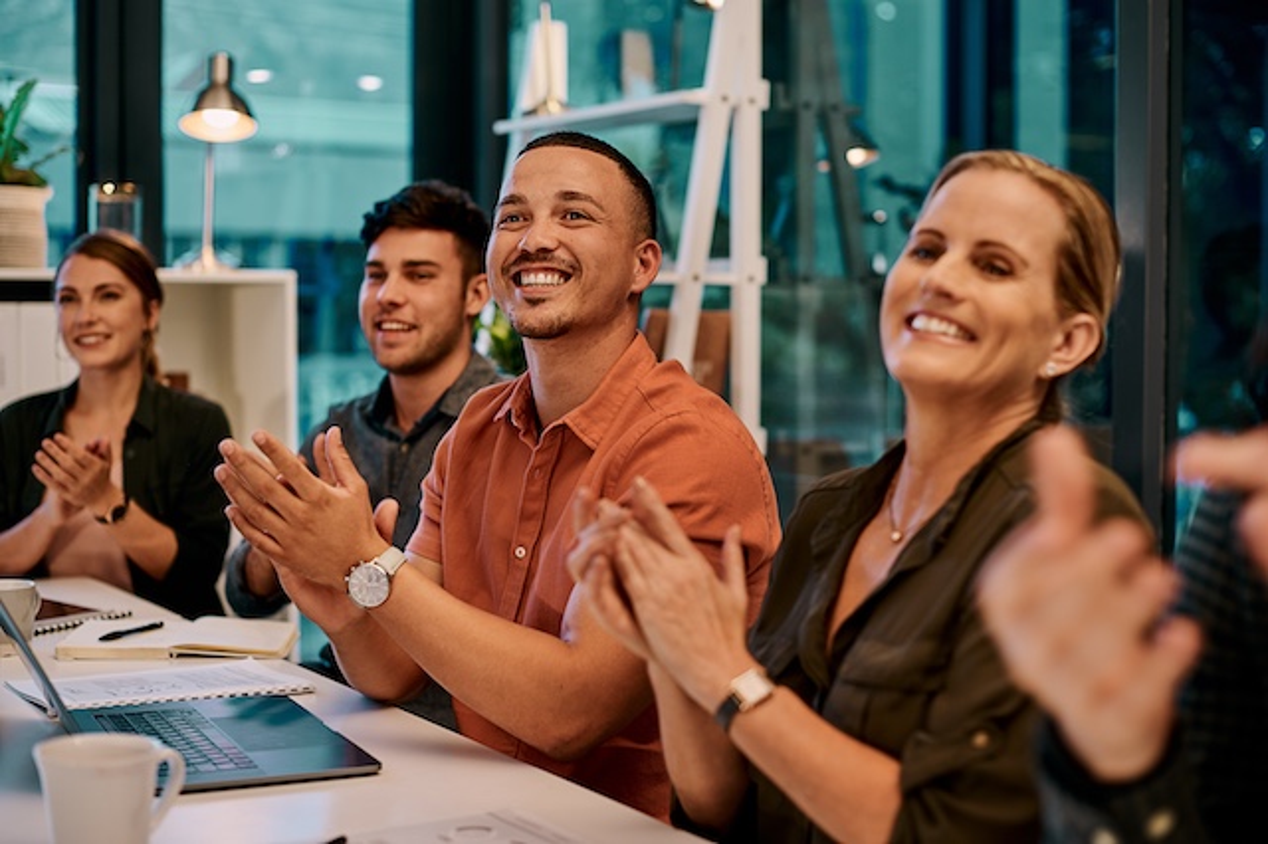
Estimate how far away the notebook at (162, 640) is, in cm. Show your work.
Endpoints: (61, 640), (297, 638)
Actual size ≈ 29.1 cm
Apparent size = √((297 − 61)² + (640 − 638)²) = 236 px
Focal length ≈ 1760 px
Distance = focal length × actual size ÷ apparent size = 1760 × 29.1 ÷ 236 = 217.0 cm
